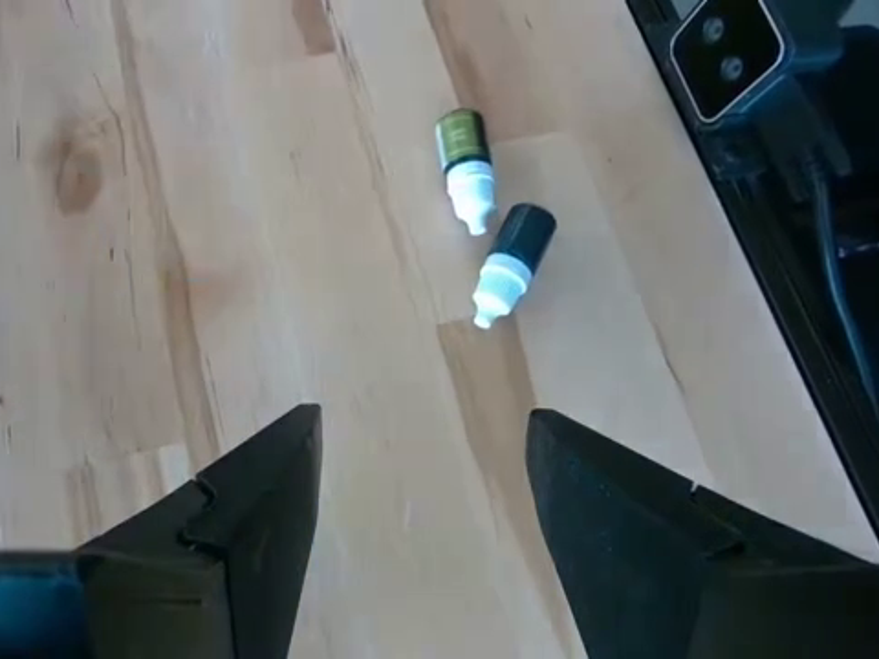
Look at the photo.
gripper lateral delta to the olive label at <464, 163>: 0.020 m right
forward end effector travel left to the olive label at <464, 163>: 0.134 m
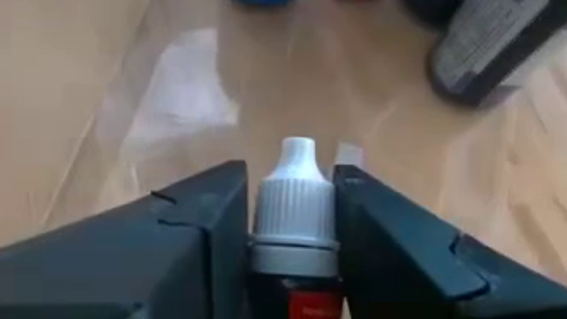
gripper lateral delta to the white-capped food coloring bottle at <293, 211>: 0.002 m left
